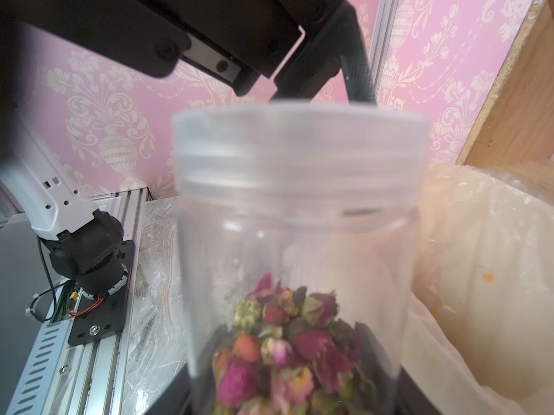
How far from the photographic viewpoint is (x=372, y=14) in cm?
64.0

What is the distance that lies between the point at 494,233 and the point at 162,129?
70.3cm

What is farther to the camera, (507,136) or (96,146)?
(96,146)

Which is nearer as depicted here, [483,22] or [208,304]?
[208,304]

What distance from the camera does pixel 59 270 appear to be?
1.217ft

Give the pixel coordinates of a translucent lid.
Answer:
(297,132)

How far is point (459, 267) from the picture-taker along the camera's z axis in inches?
11.32

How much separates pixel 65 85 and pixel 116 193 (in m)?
0.259

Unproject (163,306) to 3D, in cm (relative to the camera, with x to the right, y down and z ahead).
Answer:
(-19.8, 16.3, 42.4)

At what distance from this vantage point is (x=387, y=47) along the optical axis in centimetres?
67.8

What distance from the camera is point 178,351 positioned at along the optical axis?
1.208ft

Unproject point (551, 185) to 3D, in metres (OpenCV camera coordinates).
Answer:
(0.411, -0.031, 0.327)

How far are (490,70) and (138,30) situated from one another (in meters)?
0.649

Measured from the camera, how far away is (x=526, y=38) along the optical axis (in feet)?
0.837

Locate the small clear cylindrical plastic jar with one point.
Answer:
[294, 215]

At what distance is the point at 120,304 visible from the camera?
1.374 ft

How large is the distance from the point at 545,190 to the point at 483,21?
1.189 ft

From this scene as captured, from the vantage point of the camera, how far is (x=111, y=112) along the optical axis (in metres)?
0.576

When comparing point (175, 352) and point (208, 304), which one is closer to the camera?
point (208, 304)
